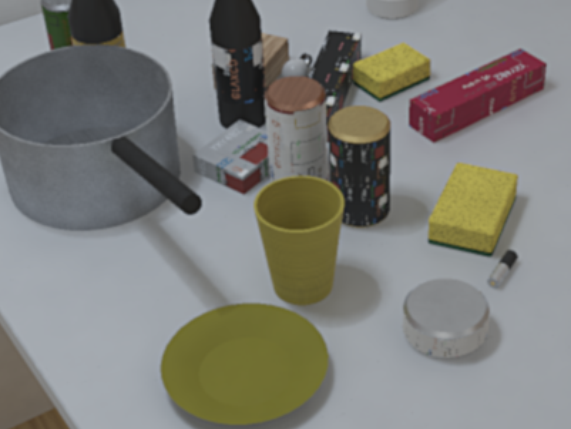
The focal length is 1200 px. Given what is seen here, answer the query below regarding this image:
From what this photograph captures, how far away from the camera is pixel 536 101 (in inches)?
58.65

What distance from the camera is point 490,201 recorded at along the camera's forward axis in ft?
4.221

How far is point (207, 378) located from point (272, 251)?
0.139 metres

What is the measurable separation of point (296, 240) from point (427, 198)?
25.0 centimetres

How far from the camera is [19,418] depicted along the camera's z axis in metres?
2.106

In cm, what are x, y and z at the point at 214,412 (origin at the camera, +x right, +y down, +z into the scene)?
(-6.5, 18.1, 110.2)

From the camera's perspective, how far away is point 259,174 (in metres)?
1.380

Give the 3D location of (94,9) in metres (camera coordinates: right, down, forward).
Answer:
(-0.215, -0.232, 1.394)

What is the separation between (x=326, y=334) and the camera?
46.90 inches

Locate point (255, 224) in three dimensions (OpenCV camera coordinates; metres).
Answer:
(-0.033, 0.011, 1.329)

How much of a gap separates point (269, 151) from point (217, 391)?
0.322 metres

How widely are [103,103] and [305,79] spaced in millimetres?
273

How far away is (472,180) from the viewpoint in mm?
1317

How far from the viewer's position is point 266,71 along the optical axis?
1519 mm

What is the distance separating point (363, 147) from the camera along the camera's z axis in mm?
1242

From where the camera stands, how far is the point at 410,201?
134.7cm
